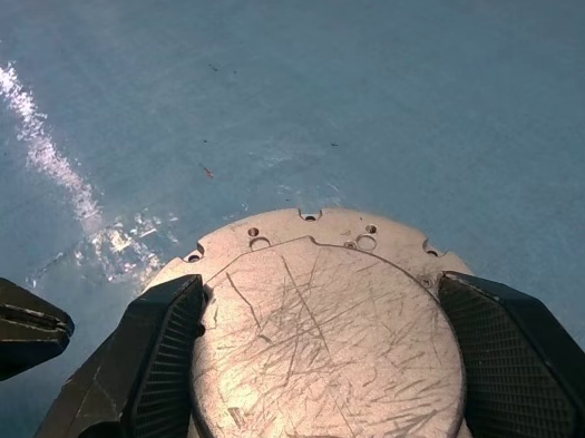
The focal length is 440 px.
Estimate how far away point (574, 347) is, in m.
0.07
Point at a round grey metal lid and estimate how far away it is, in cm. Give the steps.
Position in the image: (328, 375)
Opposite edges: (194, 367), (461, 373)
Span in the image = √((461 - 194)² + (373 - 367)²) = 267 px
Real span ≈ 5.2 cm
Depth = focal length · real span / span in the image = 440 · 5.2 / 267 = 8.6 cm
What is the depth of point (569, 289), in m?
0.15
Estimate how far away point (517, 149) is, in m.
0.20
